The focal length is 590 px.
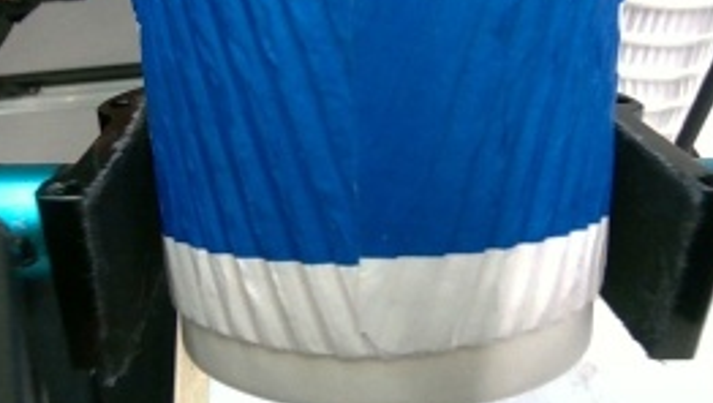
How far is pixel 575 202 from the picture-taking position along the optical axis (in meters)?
0.078

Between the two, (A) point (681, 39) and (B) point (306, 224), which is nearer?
(B) point (306, 224)

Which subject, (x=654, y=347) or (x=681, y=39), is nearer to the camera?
(x=654, y=347)

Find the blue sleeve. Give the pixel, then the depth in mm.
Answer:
(366, 34), 61 mm

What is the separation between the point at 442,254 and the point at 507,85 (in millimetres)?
21

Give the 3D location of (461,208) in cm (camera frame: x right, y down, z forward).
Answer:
(1.2, 0.1, 7.1)

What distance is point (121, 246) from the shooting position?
0.267 feet

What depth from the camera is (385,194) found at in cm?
6.8

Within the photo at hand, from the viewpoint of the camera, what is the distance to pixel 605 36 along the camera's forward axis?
0.072 meters

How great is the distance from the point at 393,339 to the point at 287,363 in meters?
0.014

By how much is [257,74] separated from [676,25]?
0.195 meters

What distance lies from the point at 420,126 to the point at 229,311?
3.5cm

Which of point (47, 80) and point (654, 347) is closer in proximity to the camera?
point (654, 347)

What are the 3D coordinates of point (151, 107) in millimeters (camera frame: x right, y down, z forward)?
(-27, -12, 76)

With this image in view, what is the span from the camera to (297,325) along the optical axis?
0.247 feet

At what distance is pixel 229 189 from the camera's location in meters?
0.071

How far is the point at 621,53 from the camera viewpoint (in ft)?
0.721

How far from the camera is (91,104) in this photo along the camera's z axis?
4.727 feet
